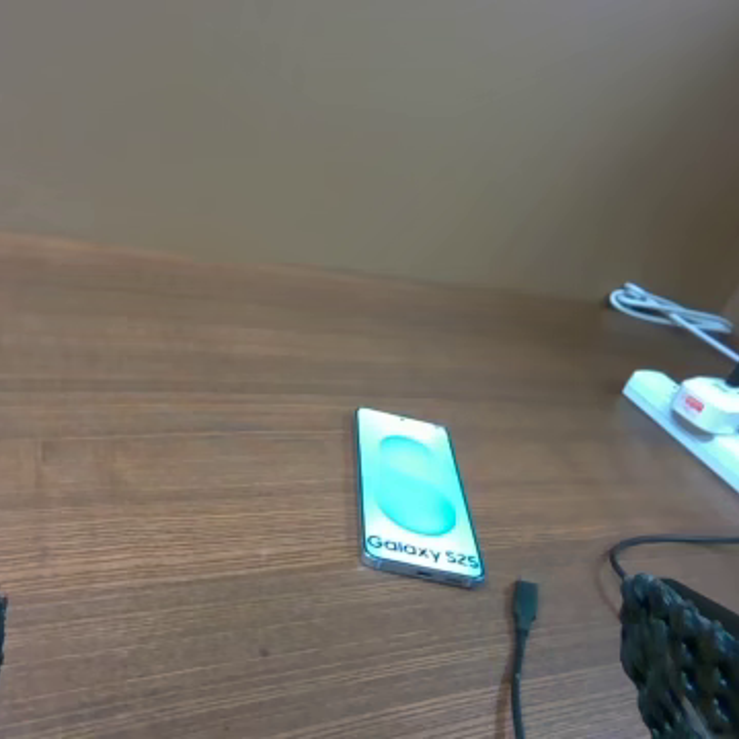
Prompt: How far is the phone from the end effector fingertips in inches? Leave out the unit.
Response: 11.5

